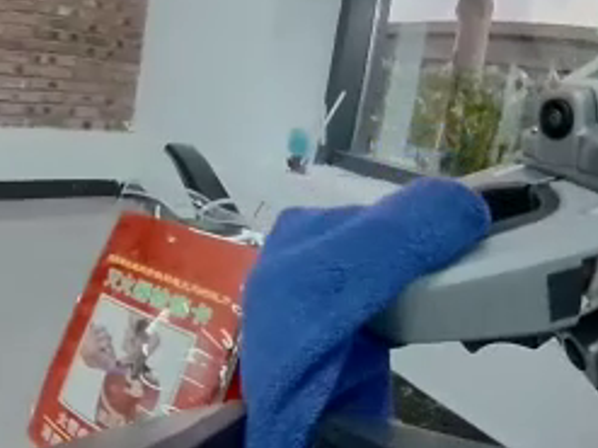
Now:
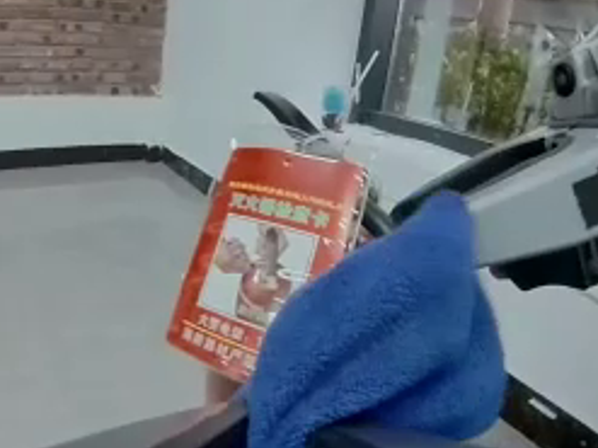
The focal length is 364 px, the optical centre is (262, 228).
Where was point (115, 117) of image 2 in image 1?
[85, 152]
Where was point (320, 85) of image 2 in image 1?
[286, 127]
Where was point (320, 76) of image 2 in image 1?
[286, 117]
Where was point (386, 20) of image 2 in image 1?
[356, 61]
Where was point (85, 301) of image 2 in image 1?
[34, 348]
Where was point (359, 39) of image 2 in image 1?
[328, 80]
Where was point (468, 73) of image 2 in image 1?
[441, 114]
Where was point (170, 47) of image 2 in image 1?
[144, 83]
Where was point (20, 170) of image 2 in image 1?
out of view
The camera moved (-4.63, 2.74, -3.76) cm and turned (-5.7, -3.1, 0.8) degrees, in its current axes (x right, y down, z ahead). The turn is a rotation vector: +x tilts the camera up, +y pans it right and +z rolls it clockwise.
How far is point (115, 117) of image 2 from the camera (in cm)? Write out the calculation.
Same point in image 1: (85, 152)
Lens distortion: too large to triangulate
Depth ≈ 176.0 cm
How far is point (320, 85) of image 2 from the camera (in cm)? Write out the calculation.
Same point in image 1: (286, 127)
Lens distortion: small
Corrected for the turn = (286, 127) rotated by (5.7, 3.1, -0.8) degrees = (305, 86)
Disparity in x = 305 - 320 = -15 px
Pixels from centre = 305 - 262 = 43 px
Depth = (focal length × move right - pixels from centre × move ahead) / disparity = (364 × (-4.63) - 43 × (-3.76)) / (-15) = (-1685.32 - (-161.68)) / (-15) = -1523.64 / (-15) = 101.6 cm
